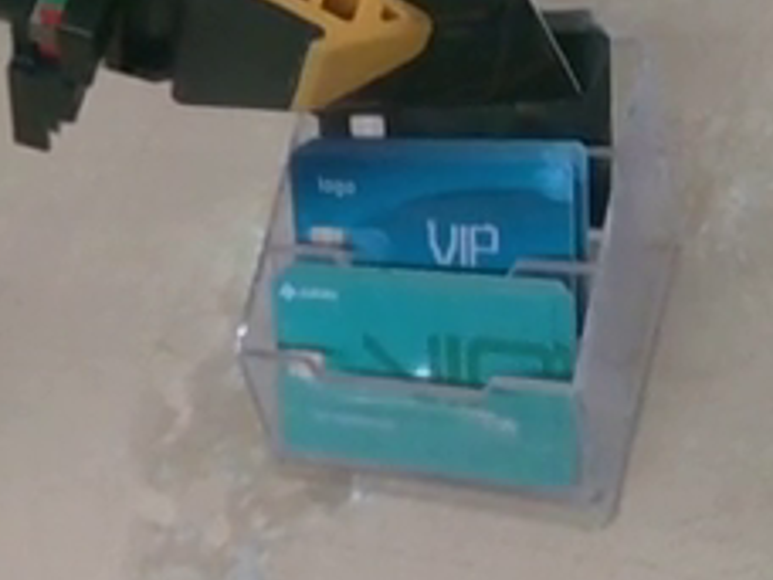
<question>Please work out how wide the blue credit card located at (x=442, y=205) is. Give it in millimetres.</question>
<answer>about 35 millimetres</answer>
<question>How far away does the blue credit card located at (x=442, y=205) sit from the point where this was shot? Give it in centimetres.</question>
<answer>about 37.3 centimetres</answer>
